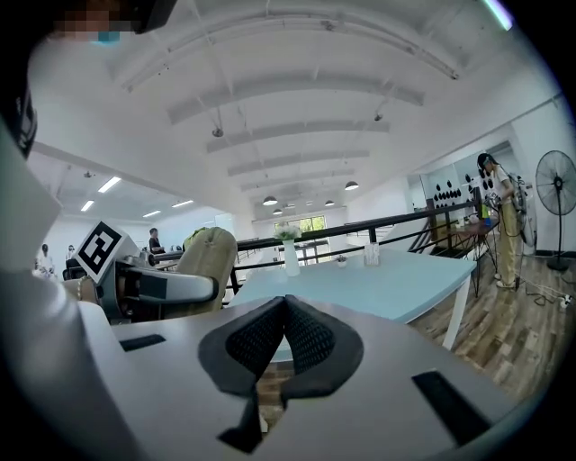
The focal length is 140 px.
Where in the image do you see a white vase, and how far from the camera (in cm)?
[291,252], 86.2 cm

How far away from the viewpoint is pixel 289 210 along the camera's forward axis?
706.4cm

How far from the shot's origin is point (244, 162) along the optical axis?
4153 millimetres

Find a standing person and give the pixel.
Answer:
[503,220]

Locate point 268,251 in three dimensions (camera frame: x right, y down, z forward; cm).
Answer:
(-96.7, 131.7, 711.0)

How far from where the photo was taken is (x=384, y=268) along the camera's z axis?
2.136 ft

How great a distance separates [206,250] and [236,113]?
3.297 metres

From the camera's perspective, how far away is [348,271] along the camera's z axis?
2.465ft

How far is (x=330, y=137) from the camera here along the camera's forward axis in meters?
3.526

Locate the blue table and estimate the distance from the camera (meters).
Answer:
[378,280], 0.547 meters

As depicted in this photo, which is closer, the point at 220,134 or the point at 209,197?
the point at 220,134

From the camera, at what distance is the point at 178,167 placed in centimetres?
237.1

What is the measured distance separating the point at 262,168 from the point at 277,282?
14.539 feet

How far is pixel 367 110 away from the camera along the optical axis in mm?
2485

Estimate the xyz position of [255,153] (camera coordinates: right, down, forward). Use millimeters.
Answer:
(-977, -2270, 3842)

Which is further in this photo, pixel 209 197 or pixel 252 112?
pixel 209 197

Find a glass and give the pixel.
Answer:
[371, 254]

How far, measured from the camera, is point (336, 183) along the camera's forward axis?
6141mm

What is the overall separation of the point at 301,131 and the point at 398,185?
3571 mm

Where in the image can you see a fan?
(556,194)

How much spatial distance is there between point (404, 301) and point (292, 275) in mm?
626

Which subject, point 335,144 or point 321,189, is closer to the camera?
point 335,144
